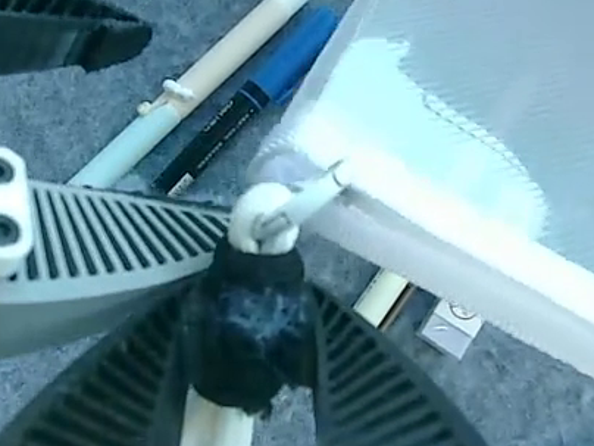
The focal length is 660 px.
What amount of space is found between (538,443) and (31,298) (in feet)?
0.648

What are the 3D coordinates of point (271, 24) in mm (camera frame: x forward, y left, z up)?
(247, 10, 75)

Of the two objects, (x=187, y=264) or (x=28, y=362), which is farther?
(x=28, y=362)

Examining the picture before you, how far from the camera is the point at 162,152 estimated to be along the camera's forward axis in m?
0.249

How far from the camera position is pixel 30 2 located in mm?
140

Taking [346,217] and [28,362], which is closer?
[346,217]

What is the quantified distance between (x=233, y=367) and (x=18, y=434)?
1.47 inches

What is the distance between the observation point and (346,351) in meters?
0.107

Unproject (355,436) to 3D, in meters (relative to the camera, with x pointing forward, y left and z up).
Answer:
(0.091, -0.008, -0.028)

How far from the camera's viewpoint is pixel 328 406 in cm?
9.7

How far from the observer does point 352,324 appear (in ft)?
0.367

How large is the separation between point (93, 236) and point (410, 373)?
57 mm

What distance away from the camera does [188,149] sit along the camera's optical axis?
240 millimetres

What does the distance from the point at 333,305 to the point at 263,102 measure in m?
0.140

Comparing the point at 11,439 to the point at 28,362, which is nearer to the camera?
the point at 11,439

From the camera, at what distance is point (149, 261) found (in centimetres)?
11.7

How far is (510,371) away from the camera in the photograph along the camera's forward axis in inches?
9.42

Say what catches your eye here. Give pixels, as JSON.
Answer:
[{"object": "pouch", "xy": [563, 39]}]
